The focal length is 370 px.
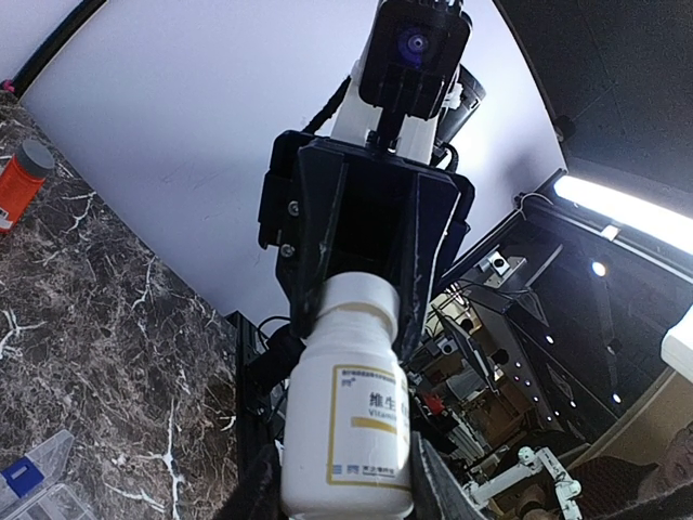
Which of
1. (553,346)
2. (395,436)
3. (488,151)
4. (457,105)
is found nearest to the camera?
(395,436)

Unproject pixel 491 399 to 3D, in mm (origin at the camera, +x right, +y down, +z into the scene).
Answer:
(2205, 1970, 4785)

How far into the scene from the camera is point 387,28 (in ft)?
0.389

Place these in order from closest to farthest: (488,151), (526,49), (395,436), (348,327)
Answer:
(395,436), (348,327), (488,151), (526,49)

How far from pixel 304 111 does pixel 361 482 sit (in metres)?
0.736

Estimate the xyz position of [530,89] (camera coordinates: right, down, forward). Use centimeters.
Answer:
(48.2, -43.1, 77.7)

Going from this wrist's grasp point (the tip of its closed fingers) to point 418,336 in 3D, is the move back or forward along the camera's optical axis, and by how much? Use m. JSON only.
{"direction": "forward", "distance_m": 0.020}

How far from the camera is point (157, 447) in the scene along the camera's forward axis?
0.352 metres

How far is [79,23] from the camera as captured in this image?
1.673 feet

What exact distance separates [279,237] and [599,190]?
2.440ft

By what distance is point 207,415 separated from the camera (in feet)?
1.564

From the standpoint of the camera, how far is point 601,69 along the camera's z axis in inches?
86.04

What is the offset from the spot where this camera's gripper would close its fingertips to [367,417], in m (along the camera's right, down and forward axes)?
(0.005, -0.018, -0.011)

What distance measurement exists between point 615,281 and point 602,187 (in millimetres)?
3586

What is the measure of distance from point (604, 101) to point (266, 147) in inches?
119.69

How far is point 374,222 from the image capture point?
7.00 inches

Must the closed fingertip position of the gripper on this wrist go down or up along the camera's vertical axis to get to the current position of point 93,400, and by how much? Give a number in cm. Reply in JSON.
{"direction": "down", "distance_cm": 9.3}

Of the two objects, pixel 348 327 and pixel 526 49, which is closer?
pixel 348 327

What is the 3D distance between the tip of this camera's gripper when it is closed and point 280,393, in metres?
0.662

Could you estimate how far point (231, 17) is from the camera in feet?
1.991

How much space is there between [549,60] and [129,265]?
9.255 ft

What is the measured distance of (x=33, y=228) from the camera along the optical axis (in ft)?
1.256

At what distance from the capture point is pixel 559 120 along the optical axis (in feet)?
7.569

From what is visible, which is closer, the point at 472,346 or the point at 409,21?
the point at 409,21

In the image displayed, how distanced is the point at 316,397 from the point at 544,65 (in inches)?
113.67

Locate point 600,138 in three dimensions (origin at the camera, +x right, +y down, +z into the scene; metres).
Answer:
(2.226, -1.046, 2.482)

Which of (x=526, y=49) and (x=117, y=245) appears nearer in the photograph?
(x=117, y=245)
